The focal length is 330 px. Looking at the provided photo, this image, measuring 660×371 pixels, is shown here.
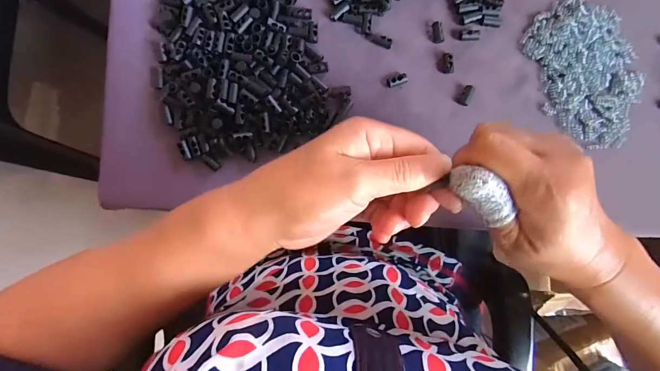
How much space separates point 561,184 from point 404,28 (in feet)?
0.71

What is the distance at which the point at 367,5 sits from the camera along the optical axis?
0.31 metres

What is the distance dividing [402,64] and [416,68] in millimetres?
14

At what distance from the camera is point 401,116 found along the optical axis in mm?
315

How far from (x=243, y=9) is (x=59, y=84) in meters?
0.60

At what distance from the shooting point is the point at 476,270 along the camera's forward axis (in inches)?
16.25

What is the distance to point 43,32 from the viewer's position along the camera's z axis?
2.021ft

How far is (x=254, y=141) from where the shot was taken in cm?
30.6

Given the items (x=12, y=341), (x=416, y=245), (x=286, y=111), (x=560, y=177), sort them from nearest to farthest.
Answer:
(x=560, y=177) → (x=12, y=341) → (x=286, y=111) → (x=416, y=245)

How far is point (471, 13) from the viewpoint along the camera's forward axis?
0.31 m

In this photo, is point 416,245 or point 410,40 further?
point 416,245

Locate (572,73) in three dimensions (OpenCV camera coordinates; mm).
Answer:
(228, -106, 314)

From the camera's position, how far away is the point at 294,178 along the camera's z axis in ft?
0.58

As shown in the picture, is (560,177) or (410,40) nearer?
(560,177)

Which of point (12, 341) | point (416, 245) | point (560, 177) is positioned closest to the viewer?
point (560, 177)

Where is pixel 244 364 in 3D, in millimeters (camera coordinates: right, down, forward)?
(-43, 90, 167)

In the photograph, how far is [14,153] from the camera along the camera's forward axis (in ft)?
2.10

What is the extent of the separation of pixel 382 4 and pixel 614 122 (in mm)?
247

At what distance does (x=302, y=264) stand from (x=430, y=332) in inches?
4.88

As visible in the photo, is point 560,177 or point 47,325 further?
point 47,325

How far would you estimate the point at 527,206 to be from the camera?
179 millimetres

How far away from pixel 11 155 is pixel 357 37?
0.71 metres

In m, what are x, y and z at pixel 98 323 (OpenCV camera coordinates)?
(-0.140, 0.083, 0.202)
